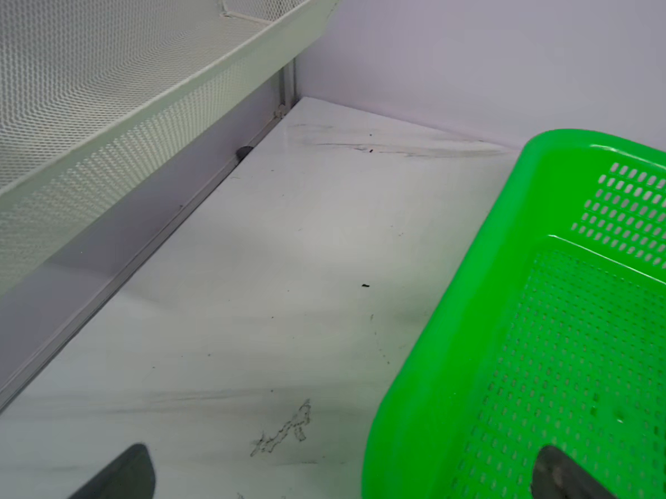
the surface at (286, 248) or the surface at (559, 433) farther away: the surface at (286, 248)
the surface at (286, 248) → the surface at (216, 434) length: 15.8 cm
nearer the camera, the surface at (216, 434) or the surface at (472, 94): the surface at (216, 434)
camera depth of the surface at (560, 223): 35.8 cm
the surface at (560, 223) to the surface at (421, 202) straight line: 13.5 cm
